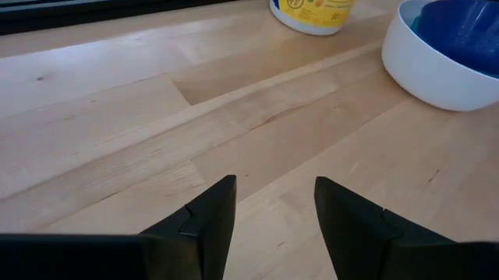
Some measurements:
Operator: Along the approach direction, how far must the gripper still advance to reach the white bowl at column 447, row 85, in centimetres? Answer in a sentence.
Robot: The white bowl at column 447, row 85 lies ahead of the gripper tips, along the gripper axis, by 15.3 centimetres.
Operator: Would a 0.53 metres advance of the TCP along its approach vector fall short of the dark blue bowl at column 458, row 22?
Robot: Nope
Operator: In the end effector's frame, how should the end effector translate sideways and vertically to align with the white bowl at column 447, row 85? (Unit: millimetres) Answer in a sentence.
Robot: The sideways and vertical offset from the gripper's axis to the white bowl at column 447, row 85 is 181 millimetres to the right and 25 millimetres up.
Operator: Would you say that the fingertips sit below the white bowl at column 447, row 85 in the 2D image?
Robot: Yep.
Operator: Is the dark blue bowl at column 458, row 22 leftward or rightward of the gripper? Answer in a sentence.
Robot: To center on the dark blue bowl at column 458, row 22, the arm must translate right.
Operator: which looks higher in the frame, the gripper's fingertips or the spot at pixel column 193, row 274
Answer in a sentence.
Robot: In the frame, the gripper's fingertips appear higher than the spot at pixel column 193, row 274.
